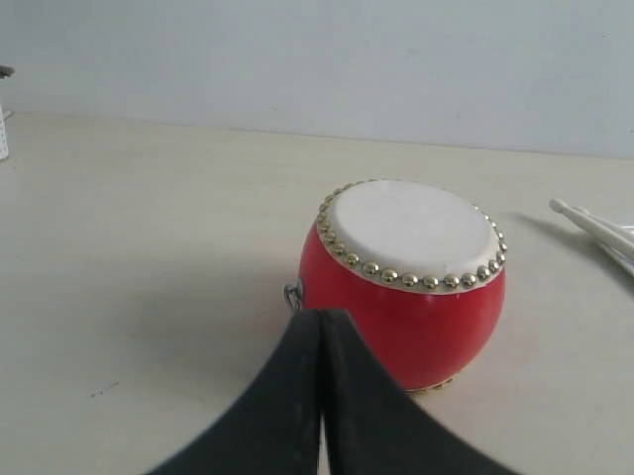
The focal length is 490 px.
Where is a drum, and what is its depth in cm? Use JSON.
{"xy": [399, 252], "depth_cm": 28.4}
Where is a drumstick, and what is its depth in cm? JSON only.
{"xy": [601, 233], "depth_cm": 49.3}
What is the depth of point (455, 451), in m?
0.063
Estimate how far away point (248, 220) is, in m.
0.488
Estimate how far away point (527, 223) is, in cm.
53.5
